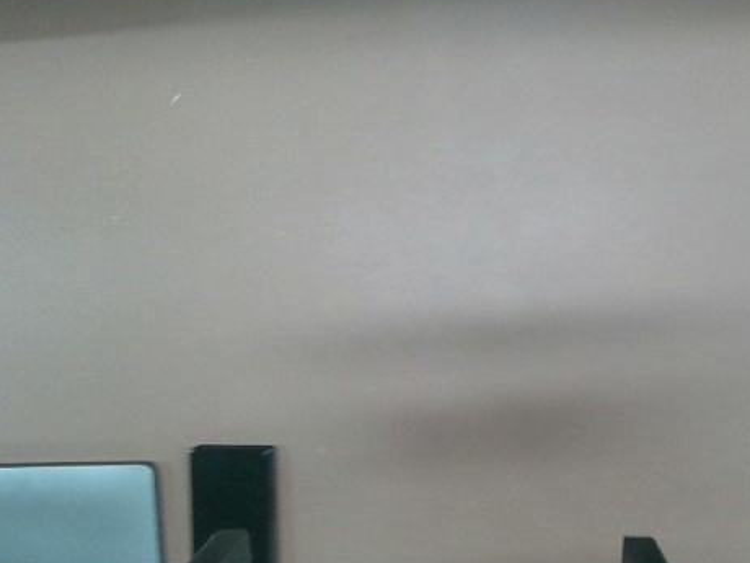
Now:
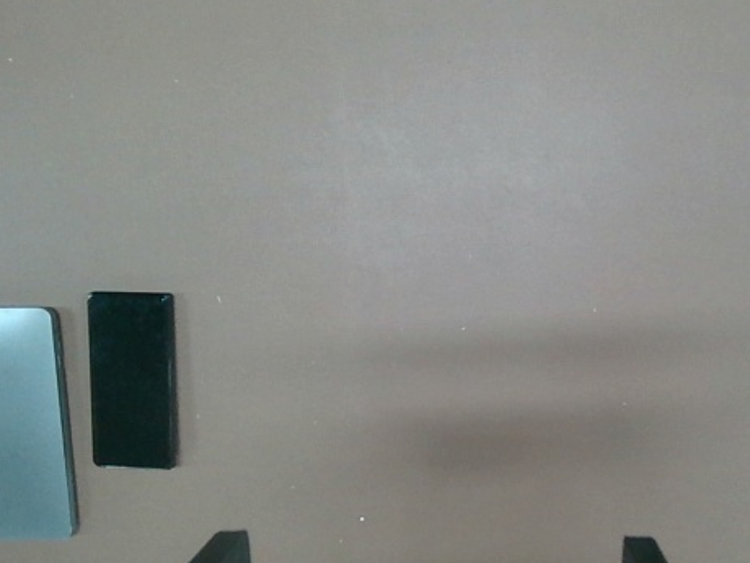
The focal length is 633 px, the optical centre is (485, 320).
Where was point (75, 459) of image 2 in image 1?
out of view
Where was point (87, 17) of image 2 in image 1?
[193, 173]
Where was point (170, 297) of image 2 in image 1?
[272, 450]
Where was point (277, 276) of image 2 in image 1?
[383, 427]
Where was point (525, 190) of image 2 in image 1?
[635, 336]
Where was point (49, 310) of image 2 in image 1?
[150, 464]
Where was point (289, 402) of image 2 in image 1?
[394, 553]
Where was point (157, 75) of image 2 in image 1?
[262, 229]
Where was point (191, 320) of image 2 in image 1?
[294, 472]
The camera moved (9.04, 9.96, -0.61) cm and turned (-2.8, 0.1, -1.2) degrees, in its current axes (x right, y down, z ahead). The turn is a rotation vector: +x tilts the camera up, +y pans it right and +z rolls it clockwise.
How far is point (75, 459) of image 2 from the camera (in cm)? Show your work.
Match in image 1: out of view, so can't triangulate
Depth ≈ 56.5 cm
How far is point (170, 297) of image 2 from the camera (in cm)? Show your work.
Match in image 1: (272, 450)
Lens distortion: small
Without the rotation = (272, 450) rotated by (2.8, -0.1, 1.2) degrees = (270, 414)
Shift in y = 414 - 297 = 117 px
Pixels from centre = 414 - 320 = 94 px
Depth = (focal length · move down - pixels from centre · move ahead) / shift = (633 · 9.96 - 94 · (-0.61)) / 117 = (6304.68 - (-57.34)) / 117 = 6362.02 / 117 = 54.4 cm
